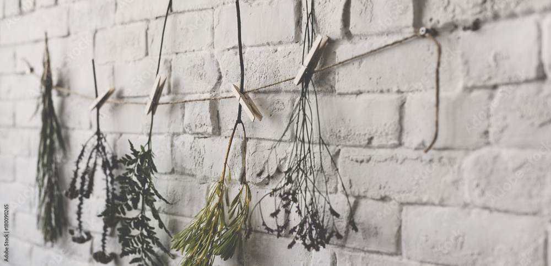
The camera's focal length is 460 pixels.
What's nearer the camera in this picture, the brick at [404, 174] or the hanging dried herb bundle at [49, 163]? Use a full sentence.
Between the hanging dried herb bundle at [49, 163] and the brick at [404, 174], the nearer to the camera turns out to be the brick.
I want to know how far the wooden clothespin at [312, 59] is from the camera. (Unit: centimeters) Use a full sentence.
In this image, the depth of the wooden clothespin at [312, 59] is roughly 61.1 cm.
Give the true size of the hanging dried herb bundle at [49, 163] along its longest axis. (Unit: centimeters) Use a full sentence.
In the real world, the longest dimension of the hanging dried herb bundle at [49, 163] is about 41.7 cm.
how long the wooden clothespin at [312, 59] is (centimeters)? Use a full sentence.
Lengthwise, the wooden clothespin at [312, 59] comes in at around 7.5 cm.
